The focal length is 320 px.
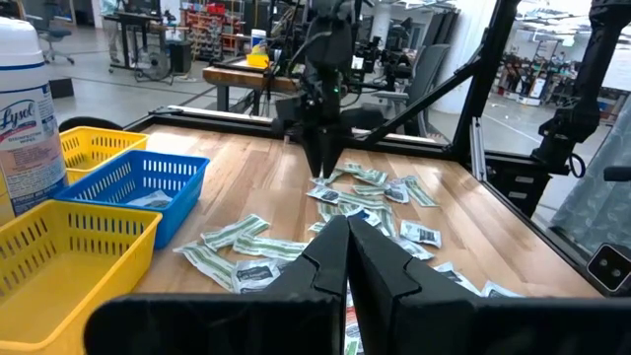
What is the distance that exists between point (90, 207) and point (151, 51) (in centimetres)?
494.0

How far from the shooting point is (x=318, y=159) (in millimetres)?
513

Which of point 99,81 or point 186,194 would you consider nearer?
point 186,194

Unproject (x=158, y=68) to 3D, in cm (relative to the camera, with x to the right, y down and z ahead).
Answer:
(-220.6, -155.3, 439.1)

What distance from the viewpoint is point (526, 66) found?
3800 mm

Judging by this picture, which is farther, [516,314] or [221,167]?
[221,167]

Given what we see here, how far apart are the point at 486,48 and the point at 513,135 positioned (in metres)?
3.068

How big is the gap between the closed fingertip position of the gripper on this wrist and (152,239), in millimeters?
258

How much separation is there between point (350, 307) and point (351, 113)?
0.830 ft

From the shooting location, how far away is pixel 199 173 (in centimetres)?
41.2

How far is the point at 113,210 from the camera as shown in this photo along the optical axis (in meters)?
0.309

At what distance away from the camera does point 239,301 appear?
0.114 ft

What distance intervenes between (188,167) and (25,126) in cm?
19.3

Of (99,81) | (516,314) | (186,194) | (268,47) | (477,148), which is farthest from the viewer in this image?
(99,81)

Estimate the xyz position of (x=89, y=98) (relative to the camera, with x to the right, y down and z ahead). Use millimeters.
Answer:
(-2460, -890, 3405)

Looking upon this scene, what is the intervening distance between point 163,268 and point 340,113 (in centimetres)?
29.6

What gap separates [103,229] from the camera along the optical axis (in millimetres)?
315

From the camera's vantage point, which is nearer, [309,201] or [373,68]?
[309,201]

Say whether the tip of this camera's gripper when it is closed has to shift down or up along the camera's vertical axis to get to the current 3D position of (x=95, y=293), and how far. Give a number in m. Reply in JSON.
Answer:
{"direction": "down", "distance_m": 0.058}

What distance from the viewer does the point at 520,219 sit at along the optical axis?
527mm

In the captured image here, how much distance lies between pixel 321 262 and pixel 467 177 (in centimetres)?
68.7

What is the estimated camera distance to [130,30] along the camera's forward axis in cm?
440.4

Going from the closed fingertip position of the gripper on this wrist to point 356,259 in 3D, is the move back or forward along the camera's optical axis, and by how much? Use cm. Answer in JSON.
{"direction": "back", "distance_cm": 2.3}

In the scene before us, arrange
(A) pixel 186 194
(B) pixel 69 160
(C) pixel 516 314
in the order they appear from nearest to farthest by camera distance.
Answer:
(C) pixel 516 314 → (A) pixel 186 194 → (B) pixel 69 160

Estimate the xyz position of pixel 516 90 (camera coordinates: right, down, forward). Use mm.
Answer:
(2458, -1119, 3916)

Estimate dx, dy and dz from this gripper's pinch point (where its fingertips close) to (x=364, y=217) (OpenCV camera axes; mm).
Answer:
(57, 34, 353)

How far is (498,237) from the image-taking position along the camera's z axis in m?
0.470
